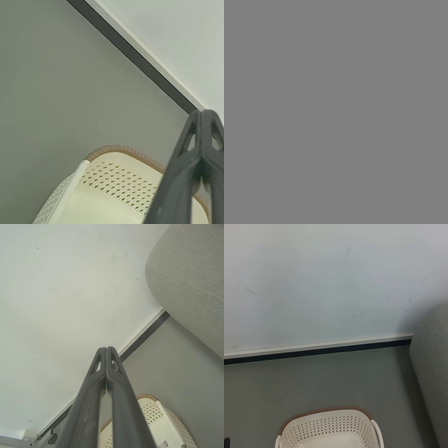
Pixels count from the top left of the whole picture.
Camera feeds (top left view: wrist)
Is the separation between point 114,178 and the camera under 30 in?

yes

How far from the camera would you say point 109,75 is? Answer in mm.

621 mm

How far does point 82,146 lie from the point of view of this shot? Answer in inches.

20.7 in

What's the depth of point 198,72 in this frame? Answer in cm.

62.0 cm

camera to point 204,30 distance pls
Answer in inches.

21.0 in

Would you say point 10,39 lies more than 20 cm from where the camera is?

yes

